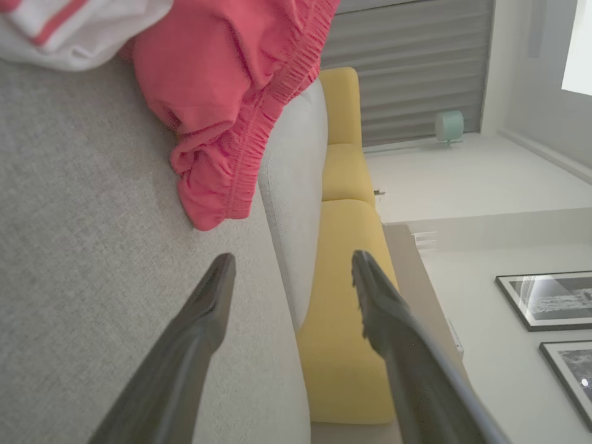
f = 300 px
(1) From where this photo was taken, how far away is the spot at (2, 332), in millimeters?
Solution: 101 millimeters
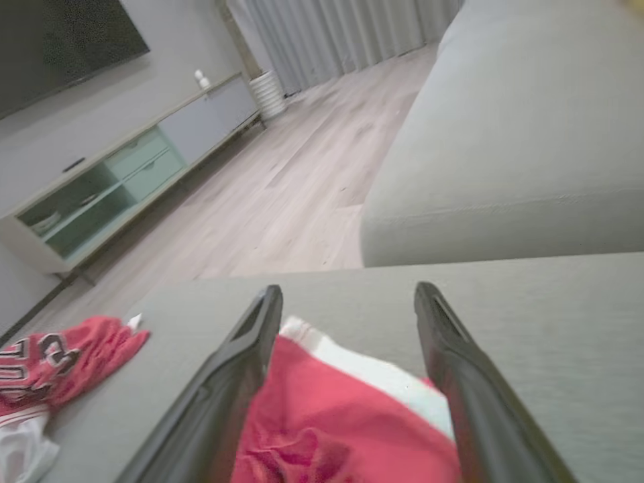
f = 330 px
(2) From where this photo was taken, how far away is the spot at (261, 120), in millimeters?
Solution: 3166 millimeters
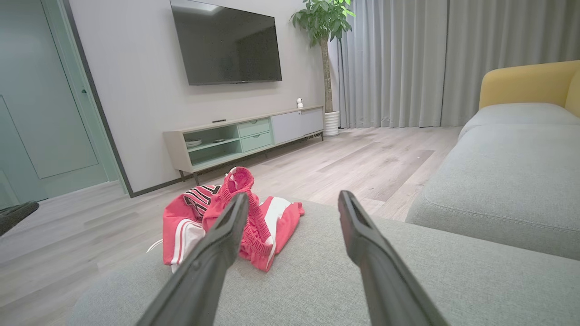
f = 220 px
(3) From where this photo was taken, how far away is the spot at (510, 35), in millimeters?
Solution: 2401 millimeters
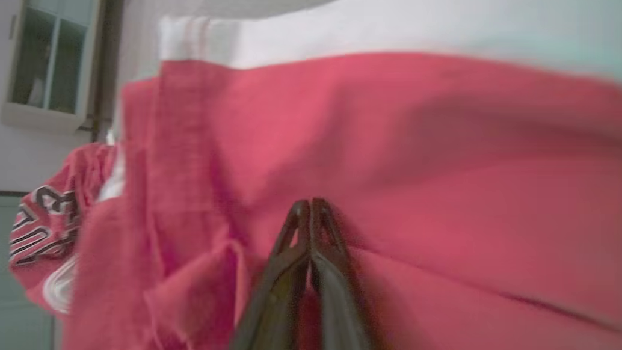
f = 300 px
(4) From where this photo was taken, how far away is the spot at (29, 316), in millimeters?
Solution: 1710 millimeters
